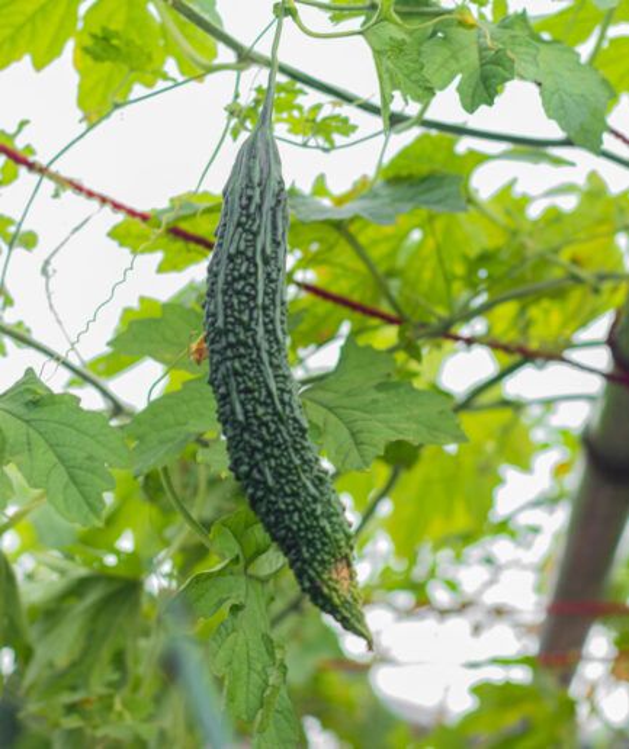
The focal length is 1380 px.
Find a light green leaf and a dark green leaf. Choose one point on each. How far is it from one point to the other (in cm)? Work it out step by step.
Light green leaf: pixel (387, 201), depth ≈ 81.7 cm
Dark green leaf: pixel (467, 66), depth ≈ 65.0 cm
Offset in the image plane ≈ 5.1 cm
Depth offset = 81.7 − 65.0 = 16.7 cm
Distance = √(offset in the image plane² + depth offset²) = √(5.1² + 16.7²) = 17.5 cm
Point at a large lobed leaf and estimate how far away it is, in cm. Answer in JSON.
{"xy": [374, 410], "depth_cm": 67.7}
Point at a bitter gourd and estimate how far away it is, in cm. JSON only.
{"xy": [270, 381], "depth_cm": 57.5}
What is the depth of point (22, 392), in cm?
63.4
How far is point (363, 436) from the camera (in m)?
0.664
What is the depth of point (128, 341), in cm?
71.5
